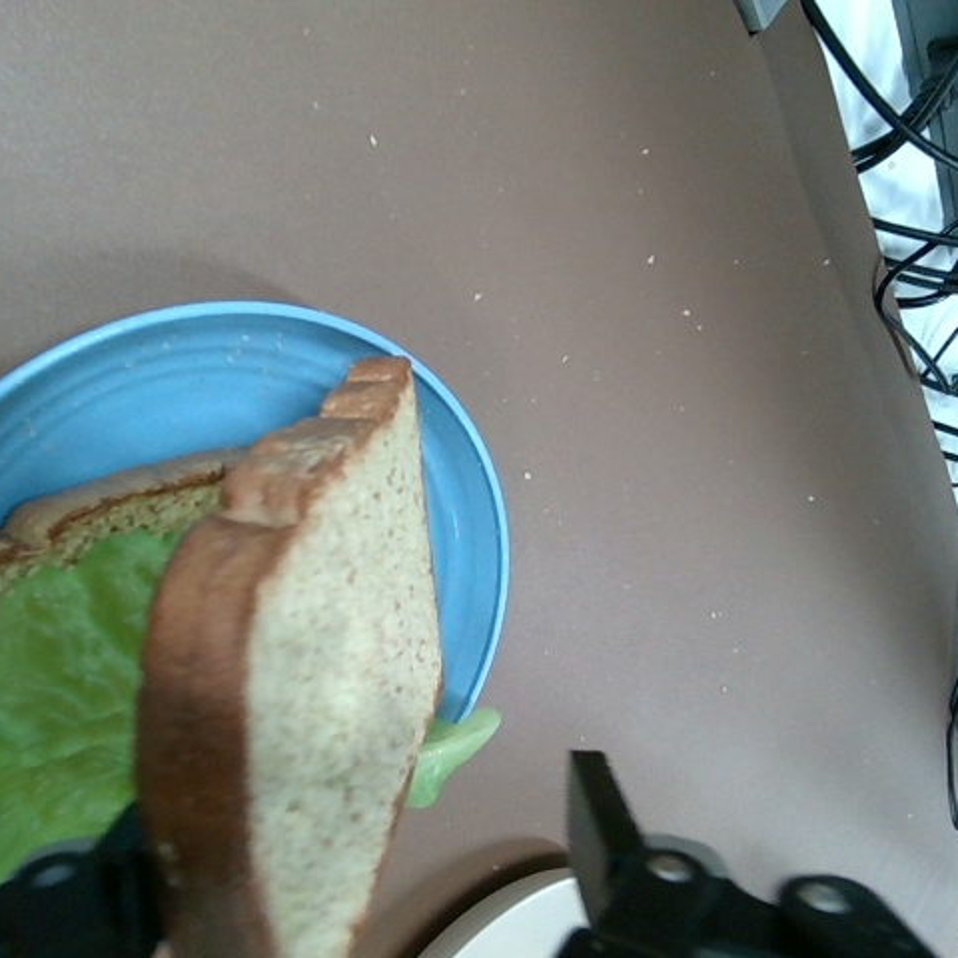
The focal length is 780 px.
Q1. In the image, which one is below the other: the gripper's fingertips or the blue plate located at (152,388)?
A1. In the image, the gripper's fingertips are below the blue plate located at (152,388).

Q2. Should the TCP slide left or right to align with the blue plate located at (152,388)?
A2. Easy: left.

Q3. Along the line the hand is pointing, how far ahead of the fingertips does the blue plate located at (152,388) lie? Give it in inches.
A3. Approximately 1.8 in.

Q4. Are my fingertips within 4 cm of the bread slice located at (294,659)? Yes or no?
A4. No.

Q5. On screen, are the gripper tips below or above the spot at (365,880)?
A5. In the photo, the gripper tips are above the spot at (365,880).

